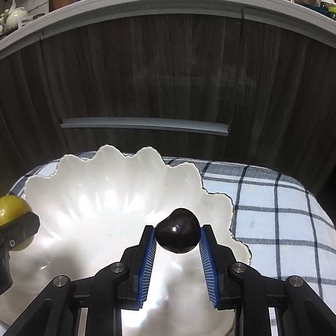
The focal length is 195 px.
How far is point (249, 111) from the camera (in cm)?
49.6
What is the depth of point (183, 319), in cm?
15.4
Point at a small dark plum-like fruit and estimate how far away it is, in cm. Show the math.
Position in the image: (177, 235)
Edges: (162, 247), (197, 218)
Size in the image = sqrt((197 - 162)**2 + (247 - 218)**2) = 45 px
Physical size ~ 2.8 cm
Depth = focal length * physical size / size in the image = 195 * 2.8 / 45 = 12.1 cm
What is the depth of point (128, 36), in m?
0.390
